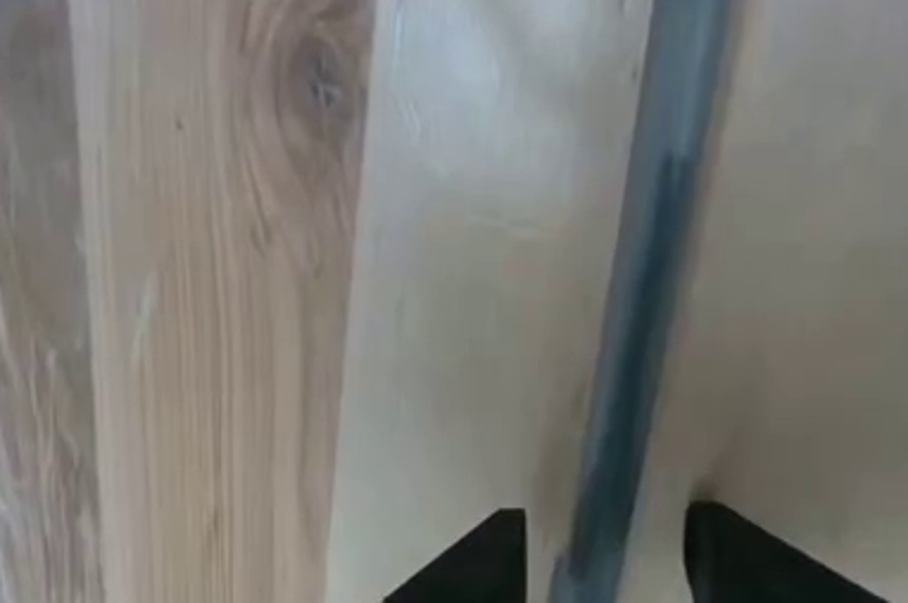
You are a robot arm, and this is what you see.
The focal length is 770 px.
The thin grey stick at x=626, y=333 sits 36 millimetres from the gripper's fingertips.
